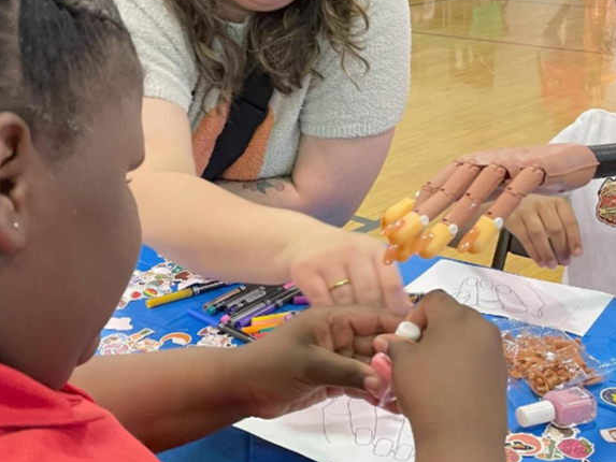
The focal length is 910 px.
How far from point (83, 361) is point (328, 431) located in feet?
1.28

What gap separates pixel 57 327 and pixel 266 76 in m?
0.88

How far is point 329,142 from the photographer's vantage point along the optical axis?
150 centimetres

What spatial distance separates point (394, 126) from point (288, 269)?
23.0 inches

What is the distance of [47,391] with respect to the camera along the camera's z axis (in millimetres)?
574

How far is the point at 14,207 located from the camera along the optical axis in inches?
20.6

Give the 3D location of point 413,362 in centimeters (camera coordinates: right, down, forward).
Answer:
(9, 11, 79)

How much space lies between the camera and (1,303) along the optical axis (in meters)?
0.55

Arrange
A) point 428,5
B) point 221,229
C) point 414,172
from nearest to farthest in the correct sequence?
point 221,229 < point 414,172 < point 428,5

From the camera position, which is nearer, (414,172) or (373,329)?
(373,329)

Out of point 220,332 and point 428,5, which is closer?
point 220,332

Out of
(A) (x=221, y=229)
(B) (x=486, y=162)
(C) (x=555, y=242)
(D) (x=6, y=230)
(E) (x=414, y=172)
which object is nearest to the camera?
(D) (x=6, y=230)

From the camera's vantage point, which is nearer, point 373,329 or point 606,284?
point 373,329

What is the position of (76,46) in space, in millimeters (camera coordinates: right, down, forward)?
(-137, -109, 536)

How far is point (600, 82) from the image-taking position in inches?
193

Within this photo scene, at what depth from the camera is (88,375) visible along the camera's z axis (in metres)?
0.98

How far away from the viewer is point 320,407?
1024 millimetres

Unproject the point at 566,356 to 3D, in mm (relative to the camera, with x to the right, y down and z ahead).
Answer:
(311, 150, 1089)

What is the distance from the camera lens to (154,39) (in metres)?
1.31

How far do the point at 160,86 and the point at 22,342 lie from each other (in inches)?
30.5

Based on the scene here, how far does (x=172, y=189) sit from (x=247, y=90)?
1.01 feet

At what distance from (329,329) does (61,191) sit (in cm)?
46

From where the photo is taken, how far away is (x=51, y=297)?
575 millimetres
